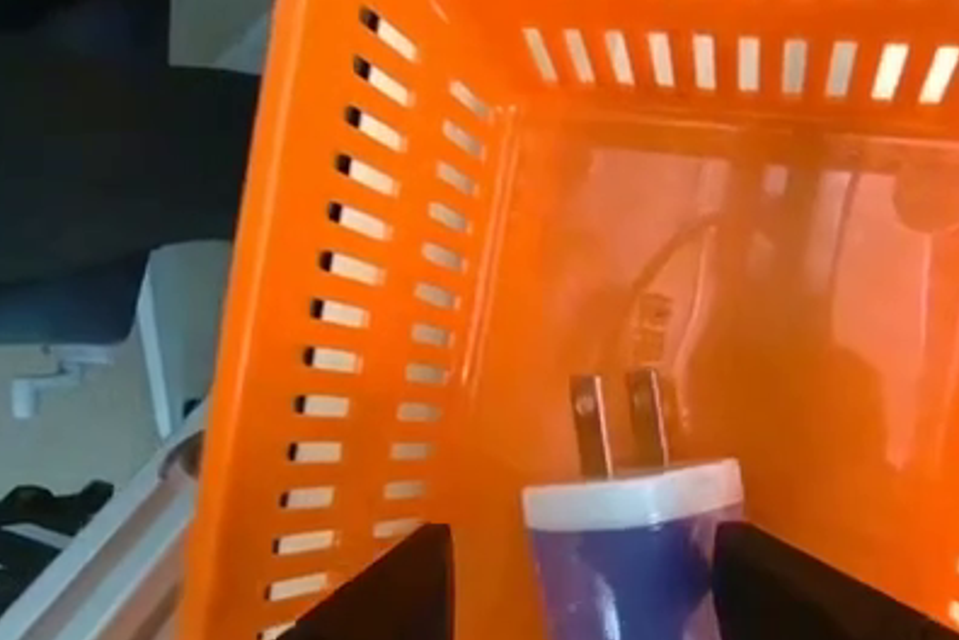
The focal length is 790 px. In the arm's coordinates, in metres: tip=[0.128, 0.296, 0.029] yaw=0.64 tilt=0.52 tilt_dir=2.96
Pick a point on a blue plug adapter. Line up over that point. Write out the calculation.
Blue plug adapter: at (628, 585)
Going straight down, the gripper lands at: (628, 542)
Error right in the picture ≈ 0.000 m
Error up in the picture ≈ -0.007 m
Picture right, in the arm's axes = (cos(yaw), sin(yaw)) = (cos(0.64), sin(0.64)) = (0.802, 0.597)
Picture up, in the arm's axes = (-sin(yaw), cos(yaw)) = (-0.597, 0.802)
Move = error right × picture right + error up × picture up = 0.000 × (0.802, 0.597) + (-0.007) × (-0.597, 0.802) = (0.004, -0.006) m
Goal = tip + move = (0.128, 0.296) + (0.004, -0.006) = (0.132, 0.290) m
Distance to move = √(0.004² + (-0.006)²) = 0.007 m
Lined up before moving (within 0.02 m)? 0.007 < 0.02, so yes
